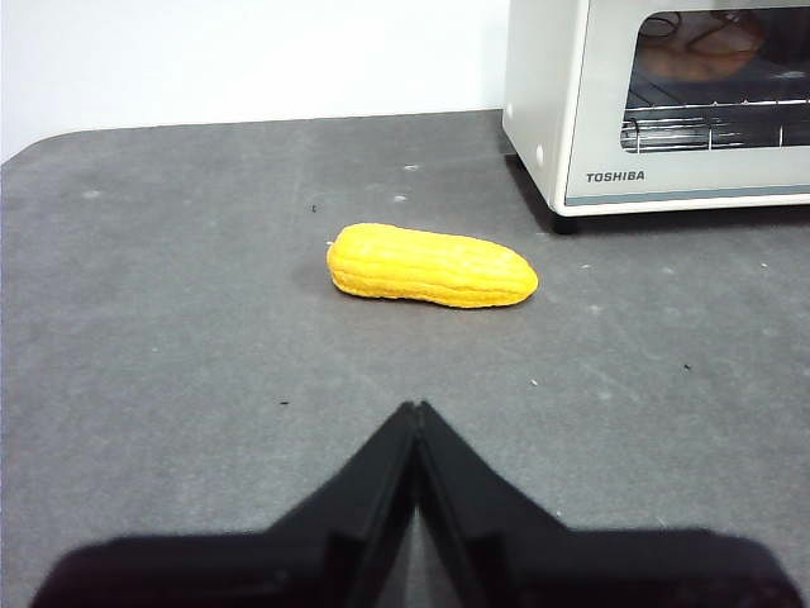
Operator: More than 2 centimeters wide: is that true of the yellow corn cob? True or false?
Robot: true
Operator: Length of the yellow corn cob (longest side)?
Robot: 13.4 centimeters
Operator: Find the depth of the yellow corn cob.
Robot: 35.5 centimeters
